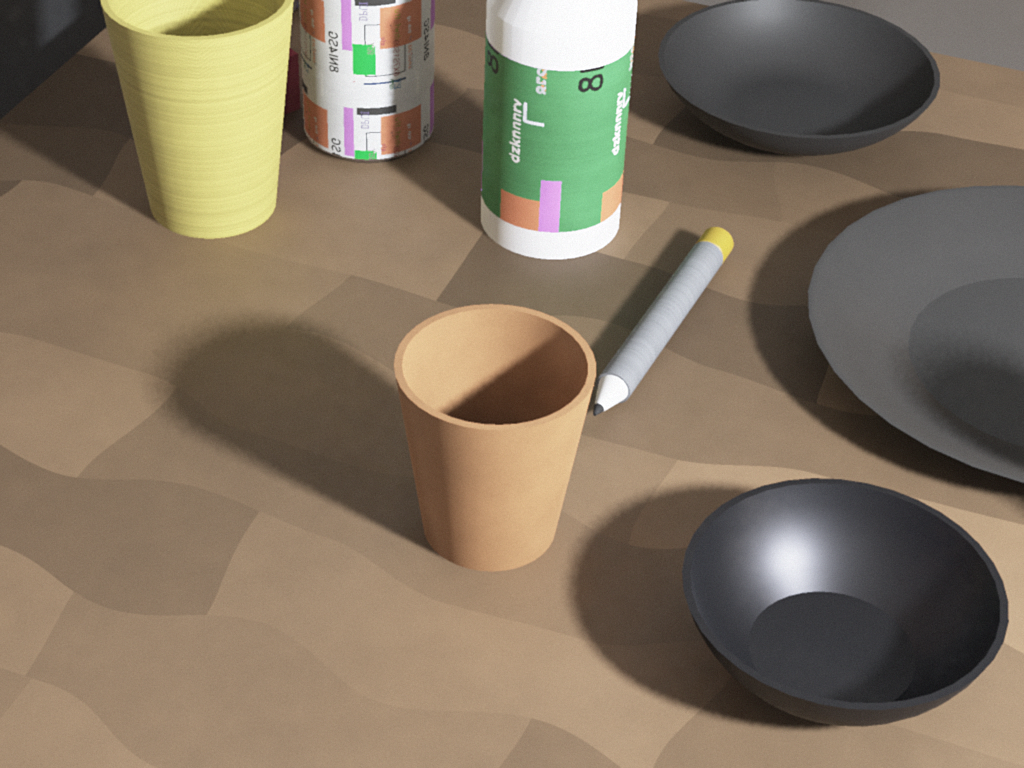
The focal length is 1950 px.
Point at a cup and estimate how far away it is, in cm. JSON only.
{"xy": [204, 106], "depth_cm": 86.6}
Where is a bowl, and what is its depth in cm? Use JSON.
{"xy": [798, 74], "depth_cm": 105.2}
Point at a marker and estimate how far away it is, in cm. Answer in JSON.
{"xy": [662, 319], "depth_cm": 85.9}
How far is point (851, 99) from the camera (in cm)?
103.3
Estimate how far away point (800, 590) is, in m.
0.745
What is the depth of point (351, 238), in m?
0.925
